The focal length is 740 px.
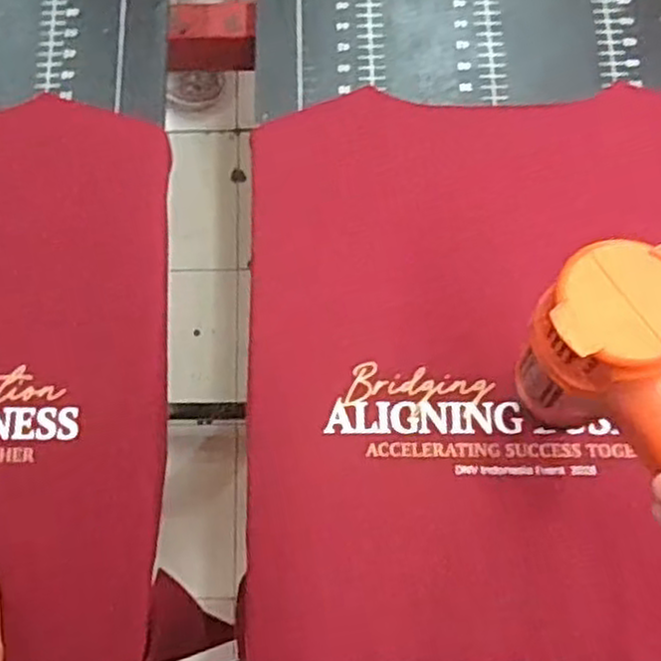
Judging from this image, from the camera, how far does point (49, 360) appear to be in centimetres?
55.7

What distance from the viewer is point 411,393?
1.815 feet

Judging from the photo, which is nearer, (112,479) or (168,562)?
(112,479)

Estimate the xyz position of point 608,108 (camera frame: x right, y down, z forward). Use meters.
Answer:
(0.224, -0.180, 0.604)

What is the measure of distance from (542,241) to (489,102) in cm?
12.8

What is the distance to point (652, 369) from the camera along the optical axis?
0.331 m

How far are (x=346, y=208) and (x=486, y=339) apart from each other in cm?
15.0

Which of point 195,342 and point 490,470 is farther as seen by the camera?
point 195,342

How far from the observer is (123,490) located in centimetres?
54.2

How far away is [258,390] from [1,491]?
202 mm

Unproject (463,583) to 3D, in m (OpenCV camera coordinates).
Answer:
(0.094, 0.180, 0.538)

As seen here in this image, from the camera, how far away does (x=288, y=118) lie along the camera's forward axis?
59.8 cm

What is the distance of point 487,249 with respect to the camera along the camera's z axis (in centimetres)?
58.6

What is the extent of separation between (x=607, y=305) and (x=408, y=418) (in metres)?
0.237

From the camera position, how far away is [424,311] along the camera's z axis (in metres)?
0.575

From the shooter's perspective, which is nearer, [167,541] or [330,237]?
[330,237]

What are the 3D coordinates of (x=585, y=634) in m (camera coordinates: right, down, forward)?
(0.173, 0.207, 0.521)

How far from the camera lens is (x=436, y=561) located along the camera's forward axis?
53.9 centimetres

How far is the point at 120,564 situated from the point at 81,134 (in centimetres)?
34.0

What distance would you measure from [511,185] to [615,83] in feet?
0.429

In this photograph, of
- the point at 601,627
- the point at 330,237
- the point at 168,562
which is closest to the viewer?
the point at 601,627

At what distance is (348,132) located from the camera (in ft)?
1.984

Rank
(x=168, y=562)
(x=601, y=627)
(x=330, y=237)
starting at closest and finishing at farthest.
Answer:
(x=601, y=627), (x=330, y=237), (x=168, y=562)
